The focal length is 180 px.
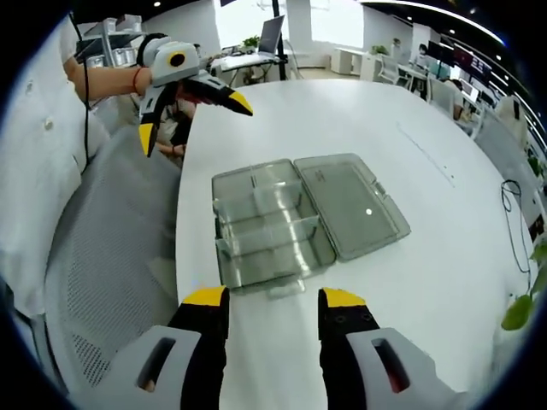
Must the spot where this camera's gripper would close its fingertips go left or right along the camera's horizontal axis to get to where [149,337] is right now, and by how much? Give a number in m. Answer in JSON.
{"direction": "left", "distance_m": 0.053}

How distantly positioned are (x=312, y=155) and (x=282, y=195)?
138 mm

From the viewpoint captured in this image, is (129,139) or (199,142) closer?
(129,139)

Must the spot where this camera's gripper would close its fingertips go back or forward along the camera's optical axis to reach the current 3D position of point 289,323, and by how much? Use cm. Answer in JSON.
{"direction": "forward", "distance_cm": 4.3}

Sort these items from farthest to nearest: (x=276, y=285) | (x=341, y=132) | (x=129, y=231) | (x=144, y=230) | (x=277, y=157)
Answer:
1. (x=341, y=132)
2. (x=277, y=157)
3. (x=144, y=230)
4. (x=129, y=231)
5. (x=276, y=285)

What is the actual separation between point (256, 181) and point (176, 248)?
0.510 feet

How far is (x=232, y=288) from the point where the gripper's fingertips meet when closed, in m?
0.052

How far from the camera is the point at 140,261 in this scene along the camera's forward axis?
0.191 m

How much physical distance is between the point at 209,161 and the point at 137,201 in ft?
0.548

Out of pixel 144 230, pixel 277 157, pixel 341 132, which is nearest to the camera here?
pixel 144 230

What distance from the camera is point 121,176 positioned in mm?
207

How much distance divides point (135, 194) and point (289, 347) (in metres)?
0.301

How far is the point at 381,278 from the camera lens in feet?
0.607

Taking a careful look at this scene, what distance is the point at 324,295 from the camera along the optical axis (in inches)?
3.71

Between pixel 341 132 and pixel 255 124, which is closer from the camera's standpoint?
pixel 341 132

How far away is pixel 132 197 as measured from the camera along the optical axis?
21.9 cm

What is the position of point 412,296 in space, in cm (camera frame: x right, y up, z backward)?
(17.9, -11.3, -16.2)

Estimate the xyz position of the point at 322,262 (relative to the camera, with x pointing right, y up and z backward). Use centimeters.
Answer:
(5.7, -6.3, -20.2)

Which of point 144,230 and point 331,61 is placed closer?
point 144,230

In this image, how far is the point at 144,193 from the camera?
0.795 feet

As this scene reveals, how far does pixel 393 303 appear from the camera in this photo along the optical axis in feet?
0.536

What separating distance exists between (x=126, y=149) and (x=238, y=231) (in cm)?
24.0

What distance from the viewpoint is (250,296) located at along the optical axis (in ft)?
0.623

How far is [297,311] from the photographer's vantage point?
0.176 meters

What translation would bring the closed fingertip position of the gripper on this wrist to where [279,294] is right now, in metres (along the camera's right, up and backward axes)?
(0.001, -0.016, -0.027)

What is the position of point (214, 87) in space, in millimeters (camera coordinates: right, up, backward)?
(-91, 185, -219)

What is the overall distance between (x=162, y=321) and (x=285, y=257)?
180 millimetres
